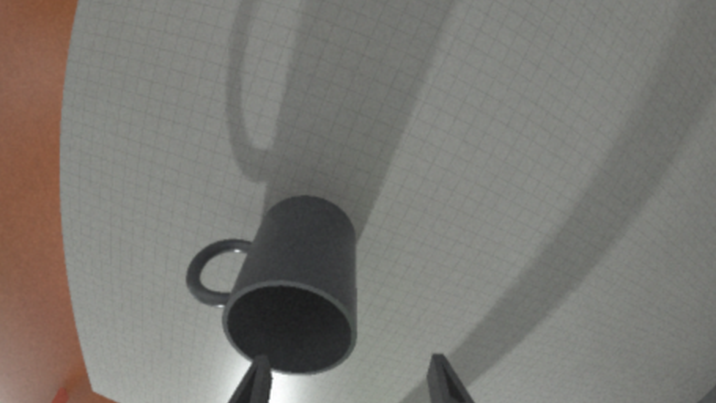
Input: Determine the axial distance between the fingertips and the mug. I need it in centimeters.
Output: about 10.1 cm
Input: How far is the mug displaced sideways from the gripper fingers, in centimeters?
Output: 4.7 cm left
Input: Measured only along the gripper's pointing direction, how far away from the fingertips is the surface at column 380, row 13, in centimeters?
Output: about 15.4 cm
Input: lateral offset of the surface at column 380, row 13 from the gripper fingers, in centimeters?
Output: 2.0 cm right
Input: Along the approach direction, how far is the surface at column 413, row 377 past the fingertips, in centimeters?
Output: about 14.5 cm
